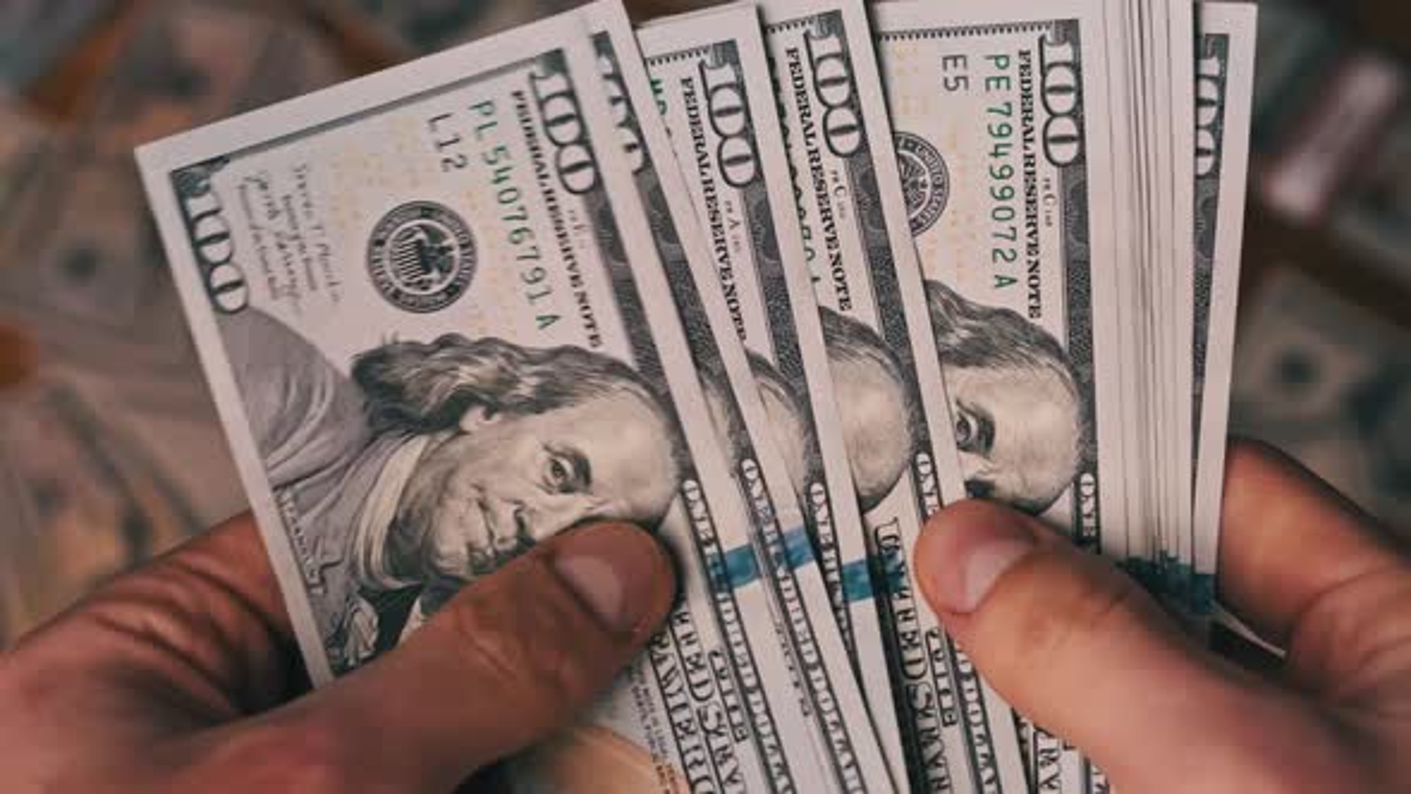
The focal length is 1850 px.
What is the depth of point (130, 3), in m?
0.305
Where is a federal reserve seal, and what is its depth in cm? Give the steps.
Pixel: (422, 257)
Endpoints: (419, 312), (424, 202)
Span in the image = √((424 - 419)² + (312 - 202)²) = 110 px
Actual span ≈ 1.4 cm
Distance = focal length × actual span / span in the image = 1850 × 1.4 / 110 = 23.5 cm
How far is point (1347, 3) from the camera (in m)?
0.296
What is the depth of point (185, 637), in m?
0.232
